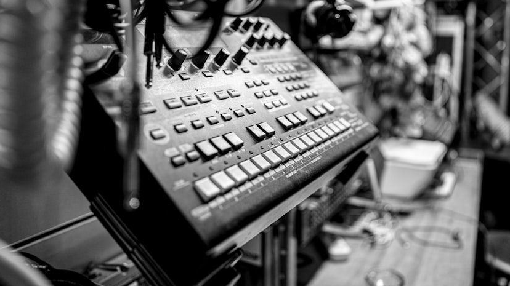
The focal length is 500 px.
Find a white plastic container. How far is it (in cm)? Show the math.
Location: (409, 165)
Endpoints: (380, 190), (440, 141)
Size in pixels = √((440 - 380)² + (190 - 141)²) = 77 px
Actual size ≈ 27.3 cm
Depth = focal length × actual size / size in pixels = 500 × 27.3 / 77 = 177.3 cm
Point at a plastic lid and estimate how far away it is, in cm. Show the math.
Location: (412, 150)
Endpoints: (379, 148), (445, 153)
Size in pixels = √((445 - 379)² + (153 - 148)²) = 66 px
Actual size ≈ 25.1 cm
Depth = focal length × actual size / size in pixels = 500 × 25.1 / 66 = 190.2 cm
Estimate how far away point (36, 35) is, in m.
0.589
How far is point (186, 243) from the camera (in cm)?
69.2
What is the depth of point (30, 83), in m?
0.592
